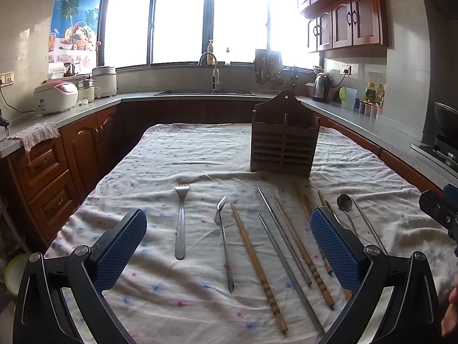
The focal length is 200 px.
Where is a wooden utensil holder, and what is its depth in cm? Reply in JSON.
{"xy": [284, 127], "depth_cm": 39.8}
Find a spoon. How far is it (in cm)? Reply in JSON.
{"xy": [345, 204], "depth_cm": 31.5}
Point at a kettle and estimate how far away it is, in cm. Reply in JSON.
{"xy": [321, 85], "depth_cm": 142.4}
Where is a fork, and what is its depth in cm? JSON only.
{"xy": [182, 189], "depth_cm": 35.2}
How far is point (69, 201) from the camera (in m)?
0.818
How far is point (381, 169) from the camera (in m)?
0.450
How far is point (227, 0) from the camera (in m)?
1.739
